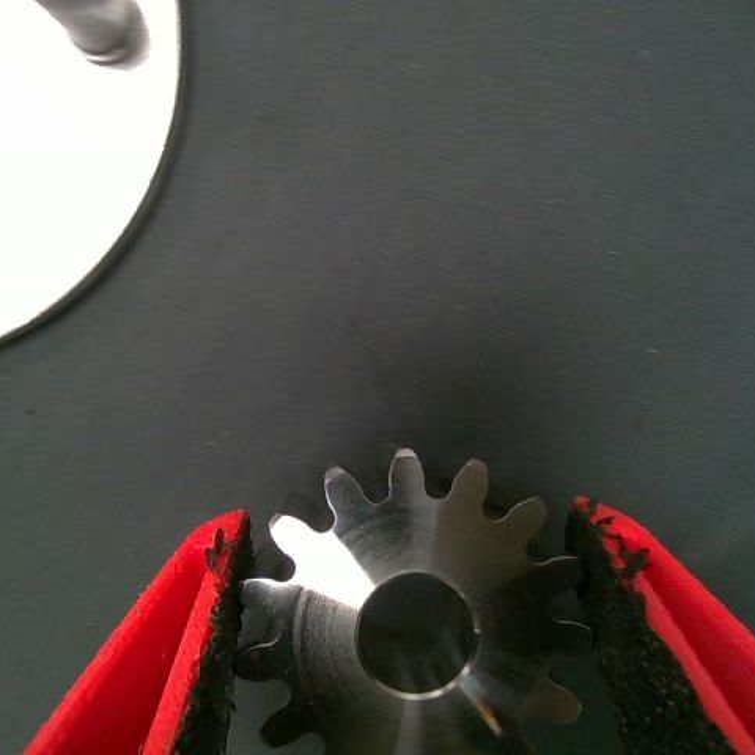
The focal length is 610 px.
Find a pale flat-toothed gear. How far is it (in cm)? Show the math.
Location: (416, 636)
Opposite edges: (244, 602), (548, 602)
Apparent size = 548 − 244 = 304 px
Physical size ≈ 4.1 cm
Distance from the camera = focal length × physical size ÷ apparent size = 610 × 4.1 ÷ 304 = 8.2 cm
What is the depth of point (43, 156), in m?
0.125
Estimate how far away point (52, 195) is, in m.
0.126
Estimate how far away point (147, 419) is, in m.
0.129
